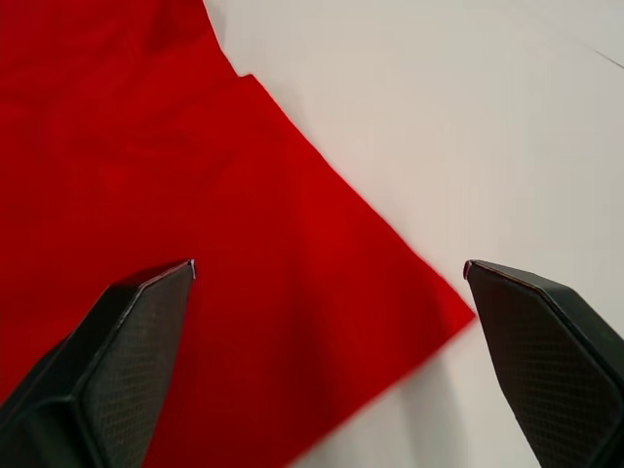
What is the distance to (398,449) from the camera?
4.12 inches

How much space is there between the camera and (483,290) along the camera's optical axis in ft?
0.305

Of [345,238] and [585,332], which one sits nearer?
[585,332]

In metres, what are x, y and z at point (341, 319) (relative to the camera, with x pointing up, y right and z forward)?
(-0.026, 0.009, 0.114)

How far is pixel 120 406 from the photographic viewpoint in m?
0.061

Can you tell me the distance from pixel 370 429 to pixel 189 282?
0.064 metres

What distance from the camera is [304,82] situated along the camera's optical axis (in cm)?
17.8

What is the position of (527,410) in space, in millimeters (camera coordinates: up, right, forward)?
(-35, 42, 74)

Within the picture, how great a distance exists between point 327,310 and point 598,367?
0.228ft

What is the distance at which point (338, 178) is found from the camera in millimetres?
150

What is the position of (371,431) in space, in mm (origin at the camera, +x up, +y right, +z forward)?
(-56, 17, 106)

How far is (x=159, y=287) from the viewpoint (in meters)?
0.078

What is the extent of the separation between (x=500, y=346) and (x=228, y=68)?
6.55 inches

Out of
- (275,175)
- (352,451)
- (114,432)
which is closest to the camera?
(114,432)

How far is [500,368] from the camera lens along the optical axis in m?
0.086

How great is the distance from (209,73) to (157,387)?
0.152 m

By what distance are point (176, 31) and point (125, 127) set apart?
0.063 m

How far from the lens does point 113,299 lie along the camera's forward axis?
0.225 feet

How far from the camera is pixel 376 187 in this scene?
14.6 cm

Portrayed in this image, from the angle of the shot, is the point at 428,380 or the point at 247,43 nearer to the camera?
the point at 428,380

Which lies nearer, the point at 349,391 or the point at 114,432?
the point at 114,432

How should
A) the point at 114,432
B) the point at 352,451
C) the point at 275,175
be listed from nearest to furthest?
1. the point at 114,432
2. the point at 352,451
3. the point at 275,175
